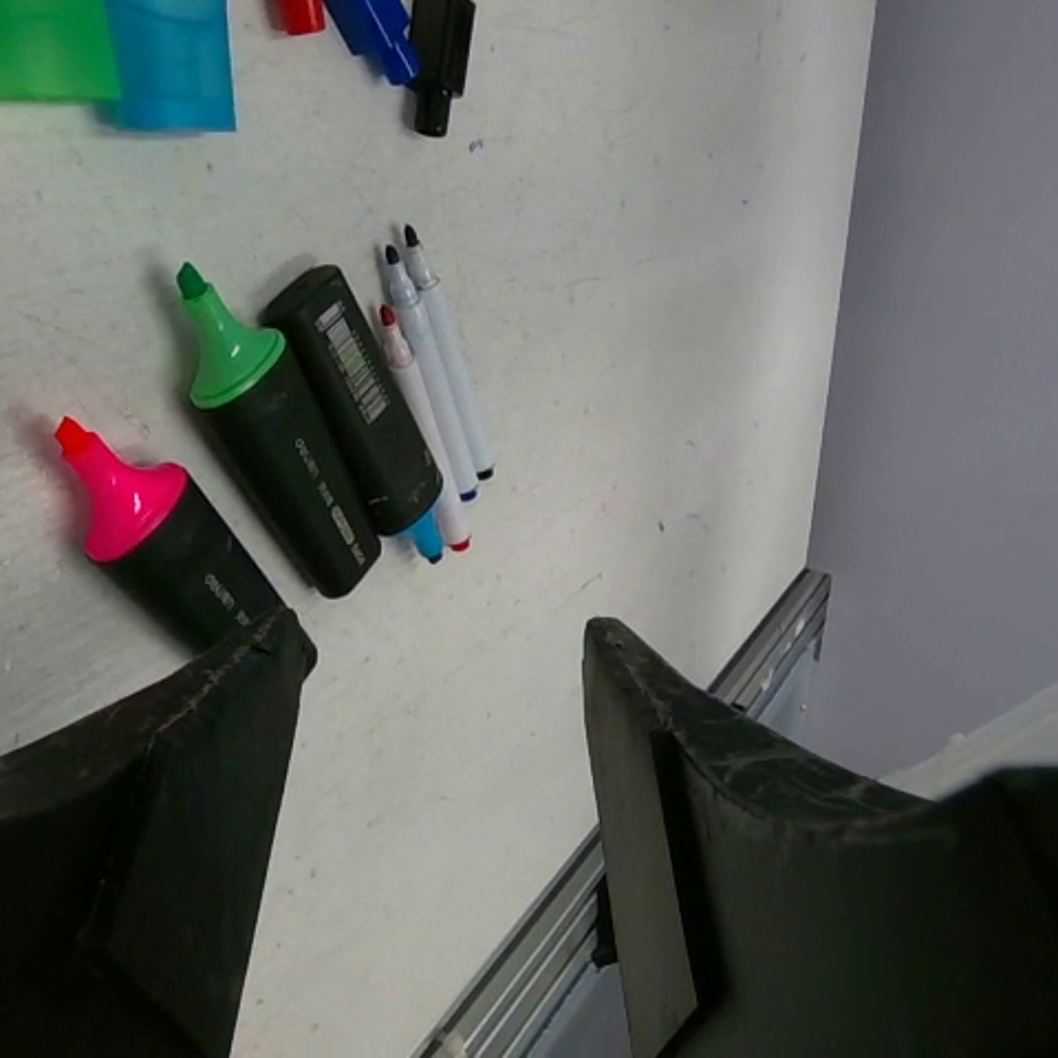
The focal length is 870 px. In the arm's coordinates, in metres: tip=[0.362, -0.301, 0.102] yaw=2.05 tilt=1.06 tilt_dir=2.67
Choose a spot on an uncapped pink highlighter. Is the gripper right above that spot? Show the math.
Uncapped pink highlighter: at (153, 536)
Where the gripper would land: (184, 551)
Offset right in the image ~ -0.007 m
Offset up in the image ~ 0.006 m
Image right, in the arm's axes = (cos(yaw), sin(yaw)) = (cos(2.05), sin(2.05)) = (-0.461, 0.887)
Image up, in the arm's axes = (-sin(yaw), cos(yaw)) = (-0.887, -0.461)
Move = offset right * image right + offset up * image up = -0.007 * (-0.461, 0.887) + 0.006 * (-0.887, -0.461) = (-0.002, -0.009) m
Target = tip + move = (0.362, -0.301) + (-0.002, -0.009) = (0.360, -0.310) m
Distance to move = sqrt((-0.002)**2 + (-0.009)**2) = 0.009 m
Lined up (within 0.02 m)? 0.009 < 0.02, so yes
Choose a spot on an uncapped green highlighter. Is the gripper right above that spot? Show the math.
Uncapped green highlighter: at (263, 452)
Where the gripper would land: (184, 551)
Offset right in the image ~ 0.024 m
Offset up in the image ~ 0.017 m
Image right, in the arm's axes = (cos(yaw), sin(yaw)) = (cos(2.05), sin(2.05)) = (-0.461, 0.887)
Image up, in the arm's axes = (-sin(yaw), cos(yaw)) = (-0.887, -0.461)
Move = offset right * image right + offset up * image up = 0.024 * (-0.461, 0.887) + 0.017 * (-0.887, -0.461) = (-0.026, 0.013) m
Target = tip + move = (0.362, -0.301) + (-0.026, 0.013) = (0.336, -0.288) m
Distance to move = sqrt((-0.026)**2 + 0.013**2) = 0.029 m
Lined up (within 0.02 m)? 0.029 >= 0.02, so no
